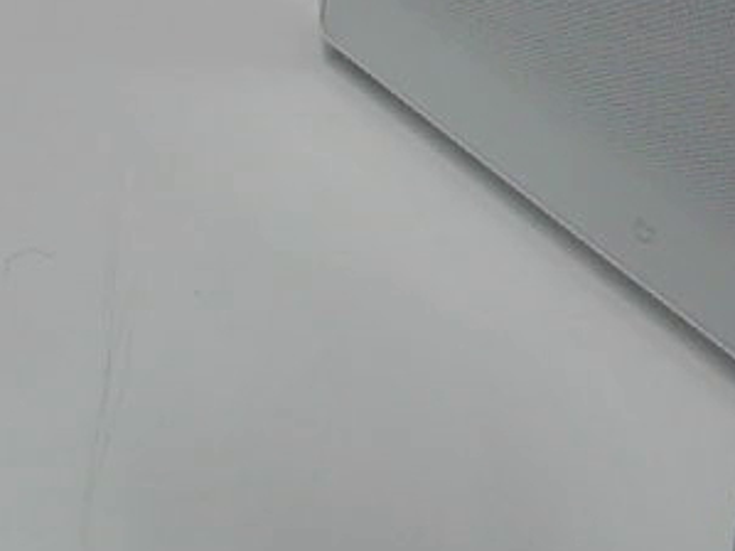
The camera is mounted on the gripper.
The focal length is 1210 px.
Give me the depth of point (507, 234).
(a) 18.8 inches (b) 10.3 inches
(a) 18.8 inches
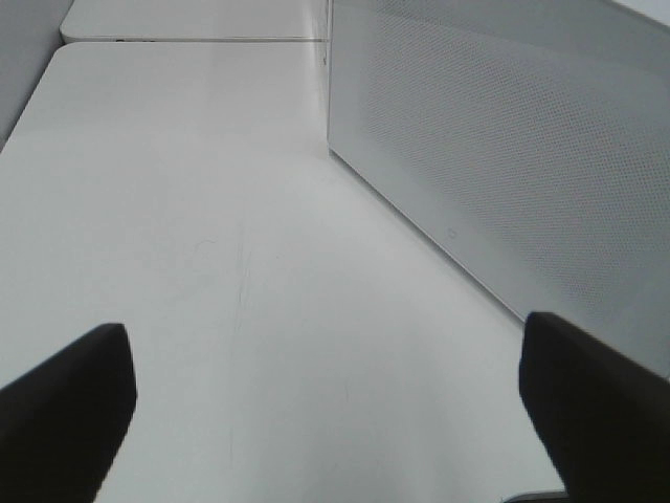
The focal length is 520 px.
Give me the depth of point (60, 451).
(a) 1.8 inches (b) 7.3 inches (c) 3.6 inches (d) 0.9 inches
(c) 3.6 inches
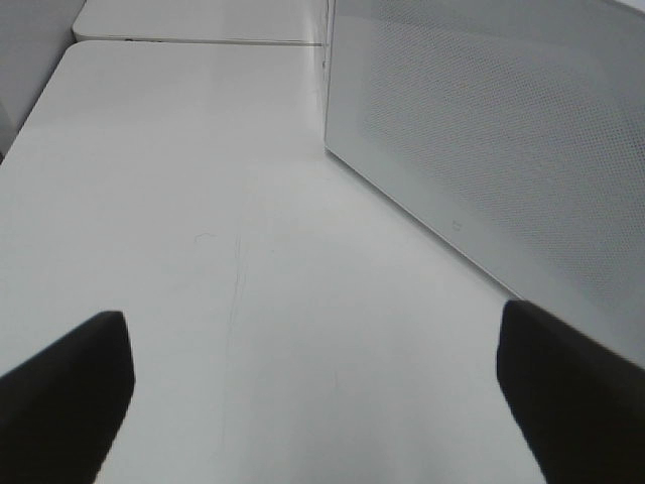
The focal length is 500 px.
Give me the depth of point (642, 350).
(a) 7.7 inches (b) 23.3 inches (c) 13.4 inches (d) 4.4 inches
(c) 13.4 inches
